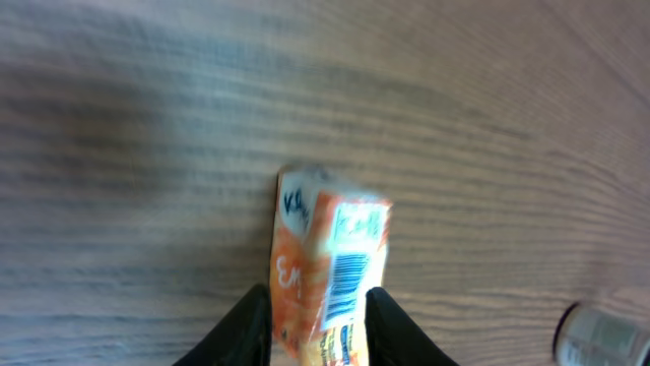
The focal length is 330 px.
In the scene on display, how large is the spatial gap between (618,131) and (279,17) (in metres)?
0.348

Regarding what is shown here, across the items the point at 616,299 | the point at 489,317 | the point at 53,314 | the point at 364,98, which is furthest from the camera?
the point at 616,299

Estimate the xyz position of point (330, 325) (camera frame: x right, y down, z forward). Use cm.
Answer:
(0.3, 4.8, 10.9)

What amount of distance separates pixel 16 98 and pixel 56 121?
0.011 m

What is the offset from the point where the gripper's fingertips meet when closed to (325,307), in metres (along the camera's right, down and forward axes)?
(0.001, 0.006, 0.013)

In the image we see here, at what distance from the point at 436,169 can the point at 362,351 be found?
0.385ft

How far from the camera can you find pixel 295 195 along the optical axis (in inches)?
4.85

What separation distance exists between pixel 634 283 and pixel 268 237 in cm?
48.2

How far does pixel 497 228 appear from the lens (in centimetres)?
23.7

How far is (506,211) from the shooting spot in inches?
9.39

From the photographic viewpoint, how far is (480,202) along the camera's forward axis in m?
0.223

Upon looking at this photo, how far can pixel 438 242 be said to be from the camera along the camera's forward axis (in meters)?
0.207

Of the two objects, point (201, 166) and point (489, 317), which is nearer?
point (201, 166)

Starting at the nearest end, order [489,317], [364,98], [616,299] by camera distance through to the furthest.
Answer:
1. [364,98]
2. [489,317]
3. [616,299]

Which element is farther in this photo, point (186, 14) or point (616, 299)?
point (616, 299)

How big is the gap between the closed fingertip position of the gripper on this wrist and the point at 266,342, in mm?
18

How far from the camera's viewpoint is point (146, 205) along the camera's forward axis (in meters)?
0.122

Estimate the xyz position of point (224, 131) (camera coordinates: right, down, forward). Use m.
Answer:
(-0.039, -0.020, 0.132)

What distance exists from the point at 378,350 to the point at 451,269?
0.524 feet

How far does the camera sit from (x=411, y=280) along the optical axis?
0.657ft

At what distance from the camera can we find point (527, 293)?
10.74 inches

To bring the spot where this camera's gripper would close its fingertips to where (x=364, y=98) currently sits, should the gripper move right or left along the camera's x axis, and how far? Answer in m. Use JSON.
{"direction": "right", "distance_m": 0.021}

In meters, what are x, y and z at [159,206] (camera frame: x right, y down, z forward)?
(-0.062, 0.010, 0.124)

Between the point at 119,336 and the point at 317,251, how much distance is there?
86mm

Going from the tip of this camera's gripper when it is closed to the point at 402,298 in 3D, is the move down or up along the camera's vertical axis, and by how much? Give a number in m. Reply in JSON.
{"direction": "down", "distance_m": 0.036}

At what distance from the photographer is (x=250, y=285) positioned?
0.148 metres

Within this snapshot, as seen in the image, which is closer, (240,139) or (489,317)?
(240,139)
